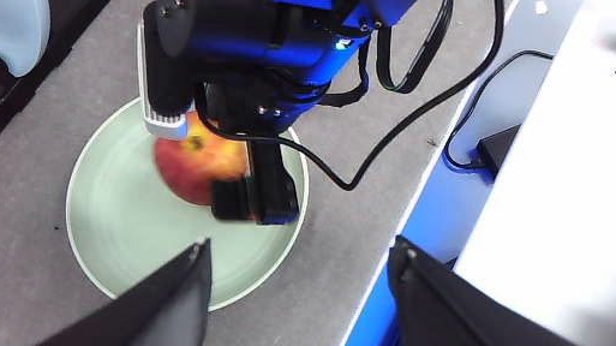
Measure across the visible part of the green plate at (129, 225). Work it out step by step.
True size ≈ 19.4 cm
Edge pixels: (70, 179), (289, 251)
Apparent size = √((289 − 70)² + (251 − 179)²) = 231 px
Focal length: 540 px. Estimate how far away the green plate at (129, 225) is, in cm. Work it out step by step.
Distance = focal length × true size ÷ apparent size = 540 × 19.4 ÷ 231 = 45.4 cm
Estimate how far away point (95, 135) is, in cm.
46.9
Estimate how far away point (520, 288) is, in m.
0.415
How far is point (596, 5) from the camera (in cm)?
49.9
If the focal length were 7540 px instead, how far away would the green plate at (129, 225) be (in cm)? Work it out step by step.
Distance = focal length × true size ÷ apparent size = 7540 × 19.4 ÷ 231 = 633.2 cm
